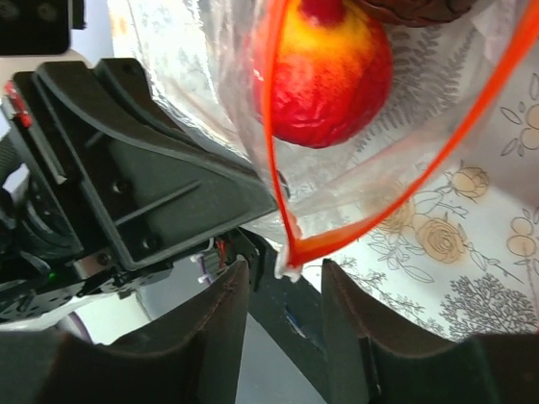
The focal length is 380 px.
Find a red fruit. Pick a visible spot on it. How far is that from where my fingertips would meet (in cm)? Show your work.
Where the fingertips would meet: pixel (284, 268), depth ≈ 14.9 cm
Red fruit: pixel (326, 66), depth ≈ 13.8 cm
Ahead = object depth - fingertip depth = 13.8 - 14.9 = -1.1 cm
Right of the fingertips ≈ 1.6 cm
Down from the fingertips ≈ -7.5 cm
Total distance = √(ahead² + right² + down²) = √((-1.1)² + 1.6² + (-7.5)²) = 7.7 cm
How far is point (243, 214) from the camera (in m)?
0.16
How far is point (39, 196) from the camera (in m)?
0.20
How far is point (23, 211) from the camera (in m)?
0.21
